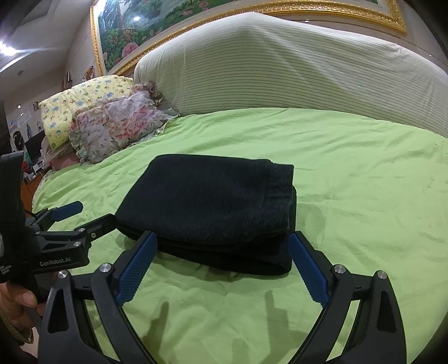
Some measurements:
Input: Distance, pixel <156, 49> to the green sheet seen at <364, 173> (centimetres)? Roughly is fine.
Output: About 85 cm
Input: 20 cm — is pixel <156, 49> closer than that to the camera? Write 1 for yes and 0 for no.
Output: 0
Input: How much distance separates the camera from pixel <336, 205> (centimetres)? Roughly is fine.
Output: About 20 cm
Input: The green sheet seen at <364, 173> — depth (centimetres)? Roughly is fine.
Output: About 22 cm
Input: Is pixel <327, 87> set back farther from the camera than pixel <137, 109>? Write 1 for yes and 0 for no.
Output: 0
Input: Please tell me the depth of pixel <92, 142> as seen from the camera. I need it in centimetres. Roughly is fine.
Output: About 49 cm
